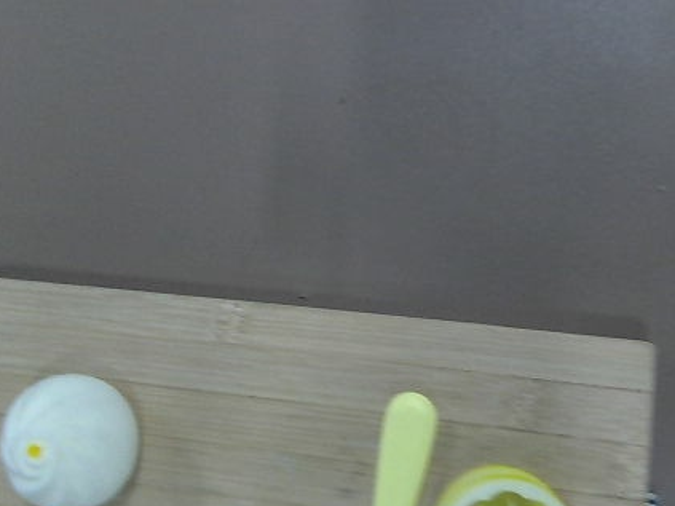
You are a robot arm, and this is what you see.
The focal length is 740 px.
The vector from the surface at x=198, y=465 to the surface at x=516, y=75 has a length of 9.0 inches.
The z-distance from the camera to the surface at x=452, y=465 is 12.3 inches.
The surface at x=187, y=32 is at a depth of 14.8 inches.
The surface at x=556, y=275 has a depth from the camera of 12.8 inches.
